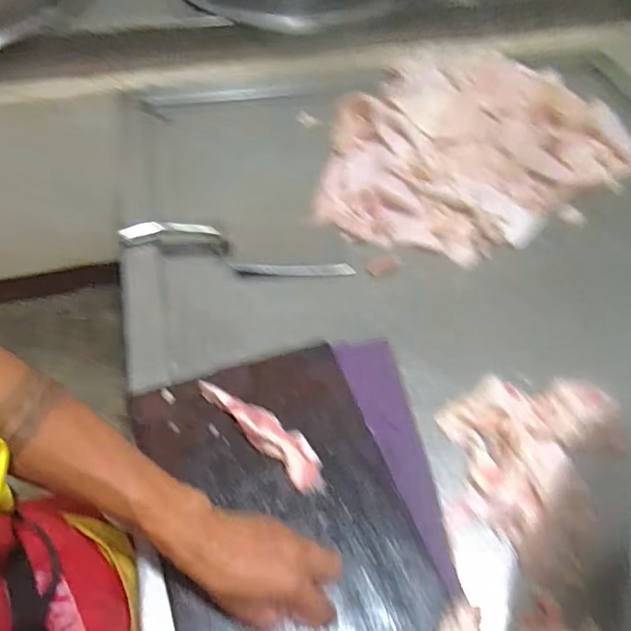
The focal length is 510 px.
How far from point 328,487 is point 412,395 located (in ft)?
0.568

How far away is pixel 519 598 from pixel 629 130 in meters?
0.830

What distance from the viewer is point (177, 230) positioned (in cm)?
76.3

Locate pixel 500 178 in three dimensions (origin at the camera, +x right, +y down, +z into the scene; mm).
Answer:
(299, -221, 831)

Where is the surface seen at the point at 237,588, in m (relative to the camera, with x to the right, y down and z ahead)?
(-0.065, 0.225, 0.424)

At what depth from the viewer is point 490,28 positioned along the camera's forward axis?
143.5cm

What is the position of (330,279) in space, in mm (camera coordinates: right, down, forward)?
(23, -53, 758)

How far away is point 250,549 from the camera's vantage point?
17.05 inches

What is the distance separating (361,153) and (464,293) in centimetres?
31.2

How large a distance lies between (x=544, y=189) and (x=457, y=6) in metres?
0.818

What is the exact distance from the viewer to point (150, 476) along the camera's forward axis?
41.8 centimetres

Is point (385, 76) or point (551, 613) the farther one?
point (385, 76)

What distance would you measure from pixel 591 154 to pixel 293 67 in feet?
2.760

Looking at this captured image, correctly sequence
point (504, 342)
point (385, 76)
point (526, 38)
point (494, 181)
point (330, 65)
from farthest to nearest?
point (526, 38) → point (330, 65) → point (385, 76) → point (494, 181) → point (504, 342)

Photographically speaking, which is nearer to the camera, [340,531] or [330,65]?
[340,531]

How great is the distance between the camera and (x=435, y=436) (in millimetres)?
622

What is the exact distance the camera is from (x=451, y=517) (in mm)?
572

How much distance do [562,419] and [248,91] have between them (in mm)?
901

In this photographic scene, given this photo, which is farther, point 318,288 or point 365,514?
point 318,288

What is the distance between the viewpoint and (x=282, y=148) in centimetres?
94.3

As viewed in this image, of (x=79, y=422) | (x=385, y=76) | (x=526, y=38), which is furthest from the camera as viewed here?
(x=526, y=38)

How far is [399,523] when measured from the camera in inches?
21.04

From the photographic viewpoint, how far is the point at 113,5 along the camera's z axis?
3.694ft
